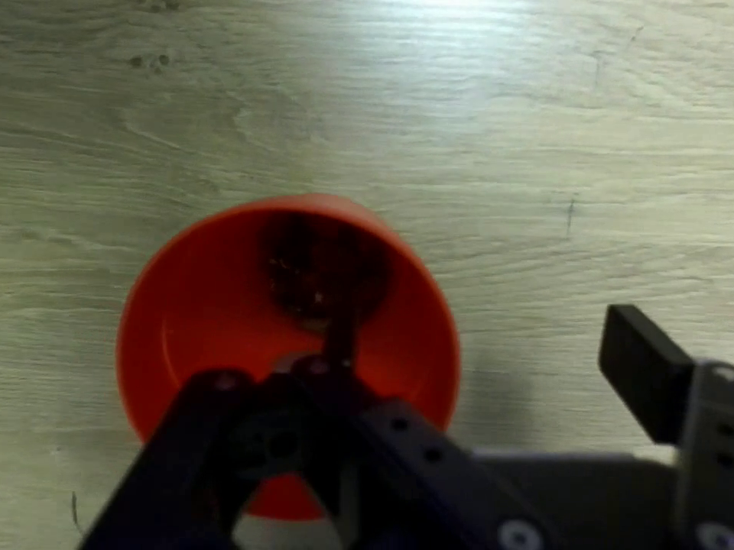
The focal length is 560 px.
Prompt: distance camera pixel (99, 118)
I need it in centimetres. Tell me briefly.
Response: Relative to the camera, pixel (99, 118) sits at a depth of 25 centimetres.

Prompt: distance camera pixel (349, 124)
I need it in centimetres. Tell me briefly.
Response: Relative to the camera, pixel (349, 124) sits at a depth of 25 centimetres.

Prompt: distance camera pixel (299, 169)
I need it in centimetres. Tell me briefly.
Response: Relative to the camera, pixel (299, 169) sits at a depth of 25 centimetres.

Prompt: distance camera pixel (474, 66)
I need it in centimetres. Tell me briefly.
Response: Relative to the camera, pixel (474, 66) sits at a depth of 24 centimetres.

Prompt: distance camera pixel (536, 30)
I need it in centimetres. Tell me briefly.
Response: Relative to the camera, pixel (536, 30) sits at a depth of 24 centimetres.

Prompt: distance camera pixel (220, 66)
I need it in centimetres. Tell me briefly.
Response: Relative to the camera, pixel (220, 66) sits at a depth of 24 centimetres.

